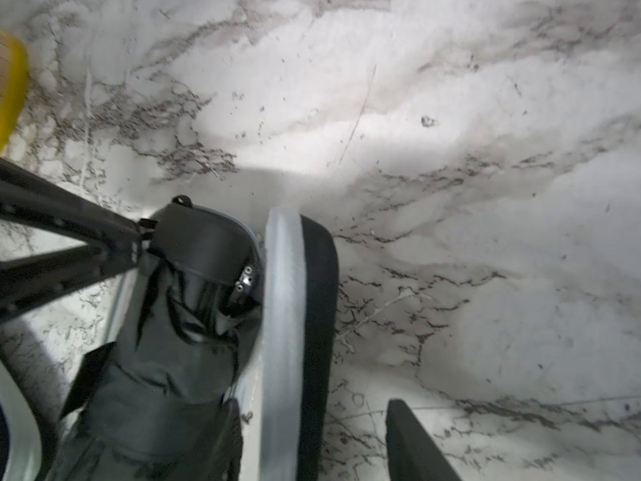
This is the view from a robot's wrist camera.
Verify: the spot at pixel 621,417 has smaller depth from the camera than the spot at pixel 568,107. yes
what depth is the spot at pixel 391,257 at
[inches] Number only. 6
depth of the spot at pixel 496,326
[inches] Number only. 6
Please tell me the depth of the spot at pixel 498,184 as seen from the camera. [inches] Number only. 6
